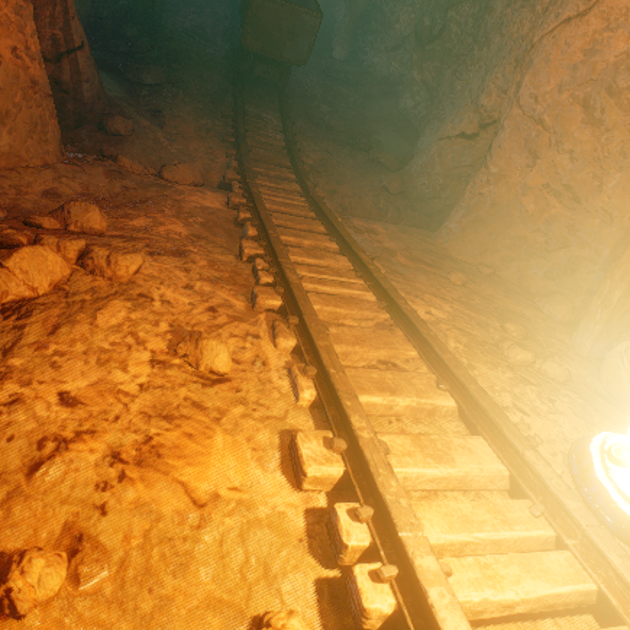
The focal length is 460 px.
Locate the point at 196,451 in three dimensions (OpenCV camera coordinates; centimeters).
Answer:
(-43, 48, 174)

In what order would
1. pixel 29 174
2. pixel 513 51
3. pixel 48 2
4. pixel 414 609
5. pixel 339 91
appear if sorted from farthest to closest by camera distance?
pixel 339 91
pixel 513 51
pixel 48 2
pixel 29 174
pixel 414 609

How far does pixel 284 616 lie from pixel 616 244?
163 inches

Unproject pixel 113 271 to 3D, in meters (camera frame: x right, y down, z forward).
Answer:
(-1.03, -0.23, 2.34)

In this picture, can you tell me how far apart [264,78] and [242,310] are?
5508 mm

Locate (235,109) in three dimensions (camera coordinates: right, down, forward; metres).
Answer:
(-1.15, -2.98, 6.39)

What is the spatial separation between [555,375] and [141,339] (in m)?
2.38

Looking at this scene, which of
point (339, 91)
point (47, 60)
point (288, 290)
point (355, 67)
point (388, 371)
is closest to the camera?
point (388, 371)

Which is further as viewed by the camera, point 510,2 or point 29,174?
point 510,2

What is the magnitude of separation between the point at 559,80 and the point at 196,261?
160 inches

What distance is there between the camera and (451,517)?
1.67 m

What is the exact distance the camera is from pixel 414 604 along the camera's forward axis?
1.34 m

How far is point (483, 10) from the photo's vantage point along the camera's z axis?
20.3 feet

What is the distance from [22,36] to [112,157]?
1.21m

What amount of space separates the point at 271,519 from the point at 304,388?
0.58 metres

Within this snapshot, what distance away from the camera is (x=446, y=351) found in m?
2.57

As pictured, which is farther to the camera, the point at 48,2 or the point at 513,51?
the point at 513,51

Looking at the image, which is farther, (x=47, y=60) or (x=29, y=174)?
(x=47, y=60)

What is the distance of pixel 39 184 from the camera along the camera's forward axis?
11.3ft

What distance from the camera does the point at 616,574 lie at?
1.58 meters

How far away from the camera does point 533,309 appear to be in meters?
4.25

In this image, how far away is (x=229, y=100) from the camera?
6.60 meters

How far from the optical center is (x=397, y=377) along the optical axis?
2.38m
